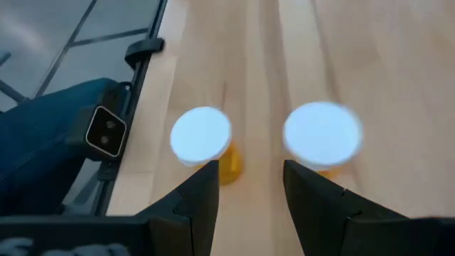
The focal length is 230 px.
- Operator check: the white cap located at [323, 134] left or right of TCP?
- From the hand's current position, the white cap located at [323, 134] is to the right.
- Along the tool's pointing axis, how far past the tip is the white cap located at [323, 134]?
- In the pointing direction, the distance still to close between the jaws and the white cap located at [323, 134] is 1.5 inches.
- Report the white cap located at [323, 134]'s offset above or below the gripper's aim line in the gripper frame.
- In the wrist view, the vertical jog that puts the tool tip in line with the white cap located at [323, 134] is 0.1 inches up.
